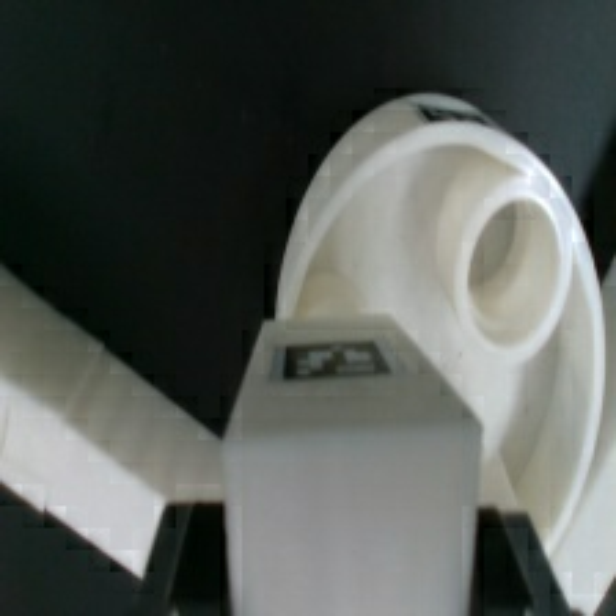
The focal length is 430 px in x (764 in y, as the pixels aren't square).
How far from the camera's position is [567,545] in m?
0.146

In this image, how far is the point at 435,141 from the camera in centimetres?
11.8

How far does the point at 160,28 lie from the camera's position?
0.140 metres

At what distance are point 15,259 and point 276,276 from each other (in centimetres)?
9.3

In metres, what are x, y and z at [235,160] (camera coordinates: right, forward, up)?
(-0.026, 0.148, 0.027)

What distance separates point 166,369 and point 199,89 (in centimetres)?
6.1

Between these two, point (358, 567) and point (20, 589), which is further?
point (20, 589)

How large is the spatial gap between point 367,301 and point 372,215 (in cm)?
1.7

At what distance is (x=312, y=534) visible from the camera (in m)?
0.068

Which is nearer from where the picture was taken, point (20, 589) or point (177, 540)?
point (177, 540)

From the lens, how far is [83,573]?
18.4cm

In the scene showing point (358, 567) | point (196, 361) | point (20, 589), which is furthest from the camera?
point (20, 589)

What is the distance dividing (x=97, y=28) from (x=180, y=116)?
29mm

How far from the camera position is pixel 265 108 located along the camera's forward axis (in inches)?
5.70

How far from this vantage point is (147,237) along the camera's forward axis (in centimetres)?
15.4

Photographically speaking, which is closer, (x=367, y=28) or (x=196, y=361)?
(x=367, y=28)

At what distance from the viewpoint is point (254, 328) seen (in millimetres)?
161

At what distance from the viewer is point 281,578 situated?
0.069 m

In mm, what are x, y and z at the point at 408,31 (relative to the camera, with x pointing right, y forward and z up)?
(31, 140, 49)

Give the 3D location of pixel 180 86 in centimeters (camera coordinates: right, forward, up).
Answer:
(-4.3, 14.3, 4.0)

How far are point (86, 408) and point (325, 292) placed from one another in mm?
81

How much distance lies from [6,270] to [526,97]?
18.3cm

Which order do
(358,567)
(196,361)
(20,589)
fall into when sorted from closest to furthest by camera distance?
(358,567) → (196,361) → (20,589)
